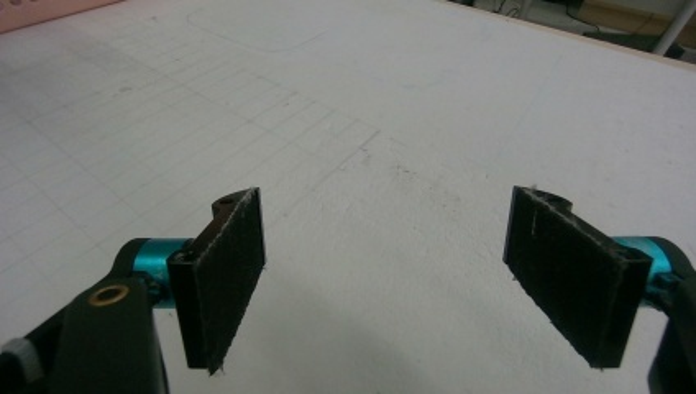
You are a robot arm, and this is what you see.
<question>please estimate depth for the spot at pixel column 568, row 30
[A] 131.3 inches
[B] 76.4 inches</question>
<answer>[B]</answer>
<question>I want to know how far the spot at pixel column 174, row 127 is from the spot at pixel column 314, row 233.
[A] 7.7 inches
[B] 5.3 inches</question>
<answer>[B]</answer>
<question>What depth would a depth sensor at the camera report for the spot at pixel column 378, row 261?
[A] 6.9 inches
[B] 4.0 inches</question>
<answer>[A]</answer>
